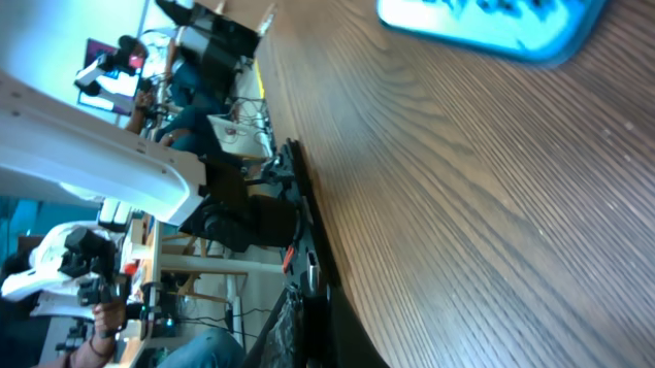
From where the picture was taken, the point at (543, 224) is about 22.6 cm away.
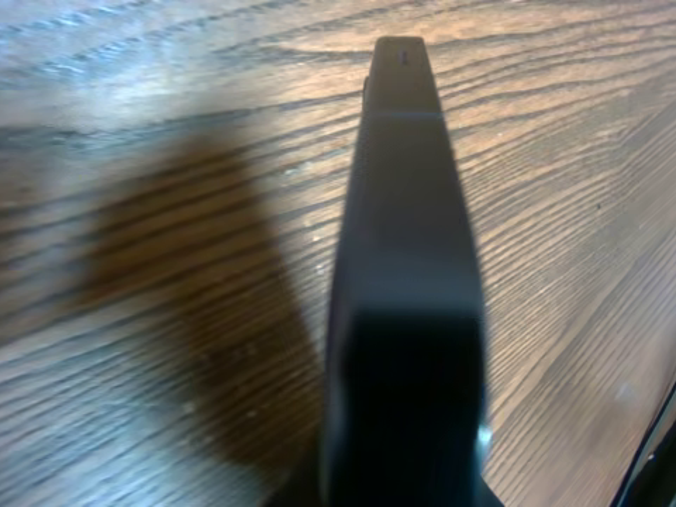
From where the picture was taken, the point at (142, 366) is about 11.9 cm away.
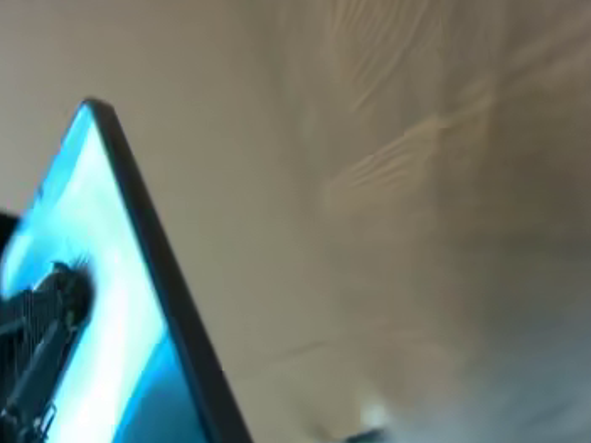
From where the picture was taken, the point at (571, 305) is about 22.6 cm away.
